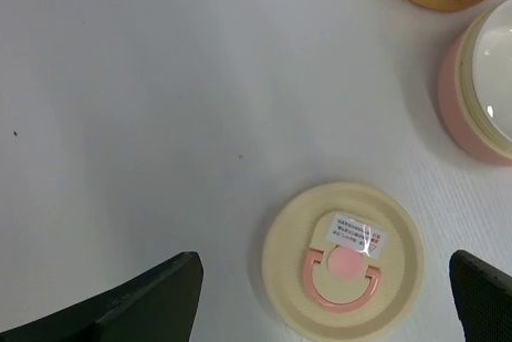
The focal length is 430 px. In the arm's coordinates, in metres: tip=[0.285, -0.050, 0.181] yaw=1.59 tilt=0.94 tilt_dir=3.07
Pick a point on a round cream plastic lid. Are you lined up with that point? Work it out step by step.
Round cream plastic lid: pixel (343, 250)
Where the gripper would land if lowered straight down: (297, 247)
Gap right in the image ≈ 0.032 m
Gap up in the image ≈ -0.002 m
Image right, in the arm's axes = (cos(yaw), sin(yaw)) = (cos(1.59), sin(1.59)) = (-0.019, 1.000)
Image up, in the arm's axes = (-sin(yaw), cos(yaw)) = (-1.000, -0.019)
Move = gap right · image right + gap up · image up = 0.032 · (-0.019, 1.000) + (-0.002) · (-1.000, -0.019) = (0.001, 0.032) m
New position = tip + move = (0.285, -0.050) + (0.001, 0.032) = (0.286, -0.018) m
Distance to move = √(0.001² + 0.032²) = 0.032 m
Lined up (within 0.02 m)? 0.032 ≥ 0.02, so no
